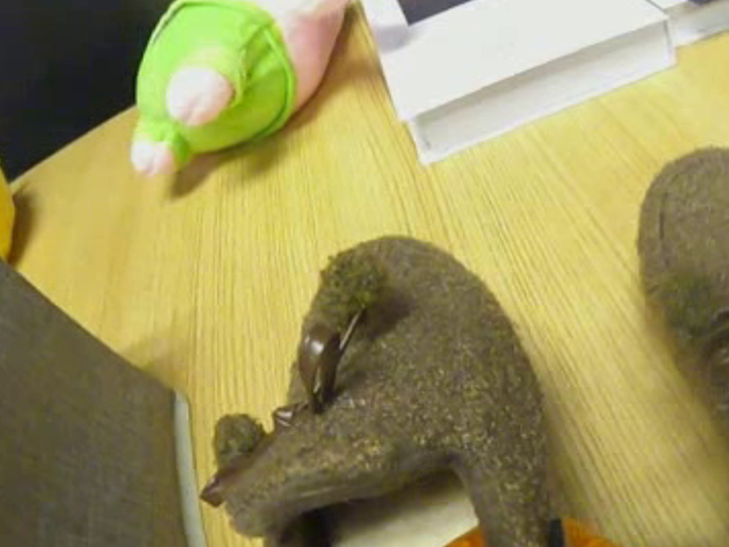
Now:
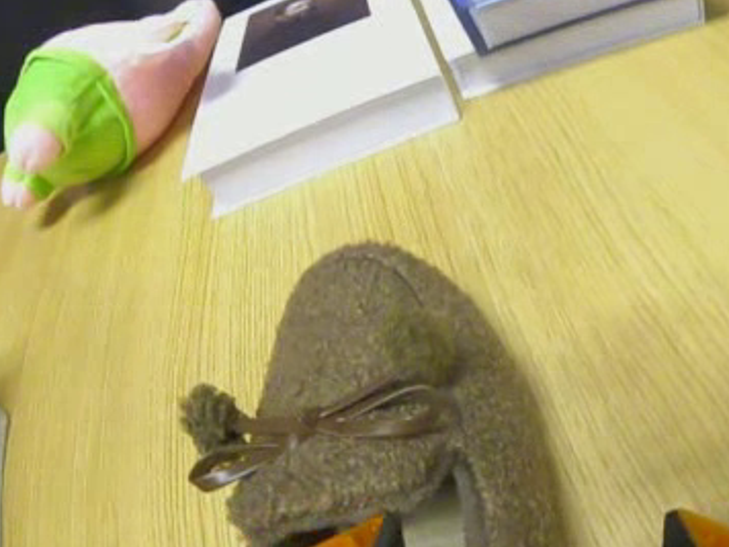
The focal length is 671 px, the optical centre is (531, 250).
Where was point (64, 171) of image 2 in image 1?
[217, 128]
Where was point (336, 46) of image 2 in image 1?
out of view
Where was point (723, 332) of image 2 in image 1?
out of view
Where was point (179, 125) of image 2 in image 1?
[330, 85]
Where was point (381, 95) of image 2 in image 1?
[605, 39]
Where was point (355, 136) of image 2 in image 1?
[581, 79]
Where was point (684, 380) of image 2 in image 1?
out of view
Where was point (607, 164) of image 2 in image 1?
out of view
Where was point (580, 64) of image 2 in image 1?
out of view
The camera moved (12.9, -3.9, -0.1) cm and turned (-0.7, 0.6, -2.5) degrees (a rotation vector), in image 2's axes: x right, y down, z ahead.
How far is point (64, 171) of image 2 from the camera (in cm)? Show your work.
Same point in image 1: (217, 128)
Lens distortion: too large to triangulate
Depth by eye ≈ 38.1 cm
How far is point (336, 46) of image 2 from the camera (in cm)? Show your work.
Same point in image 1: out of view, so can't triangulate
Depth by eye ≈ 41.5 cm
